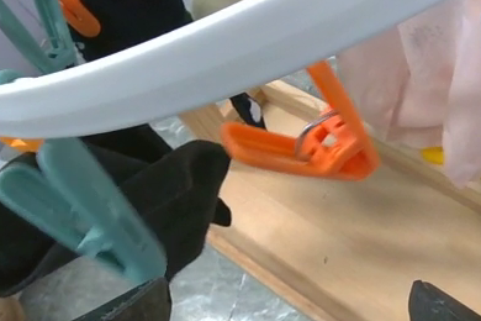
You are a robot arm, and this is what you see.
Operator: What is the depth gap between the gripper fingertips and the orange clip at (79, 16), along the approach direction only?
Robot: 21.0 centimeters
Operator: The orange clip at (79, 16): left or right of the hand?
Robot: left
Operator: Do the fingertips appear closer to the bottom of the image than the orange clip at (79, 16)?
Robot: yes
